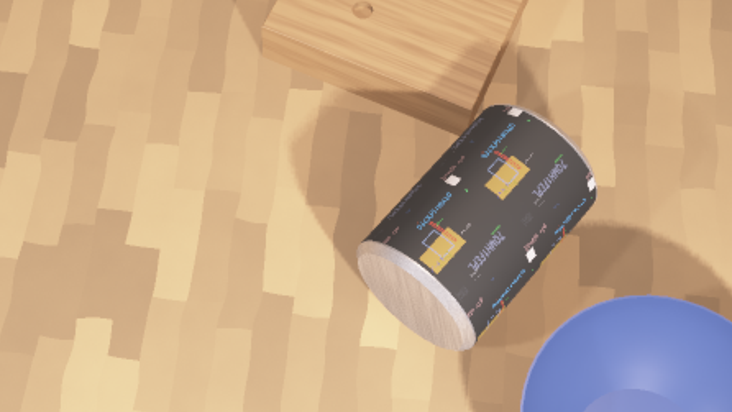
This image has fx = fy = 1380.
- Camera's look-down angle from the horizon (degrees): 65 degrees
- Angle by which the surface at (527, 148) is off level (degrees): 0 degrees
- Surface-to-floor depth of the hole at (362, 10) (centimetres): 0.5 cm
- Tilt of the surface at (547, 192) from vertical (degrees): 56 degrees
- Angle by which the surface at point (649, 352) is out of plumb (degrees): 41 degrees
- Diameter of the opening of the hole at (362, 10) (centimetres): 1.2 cm
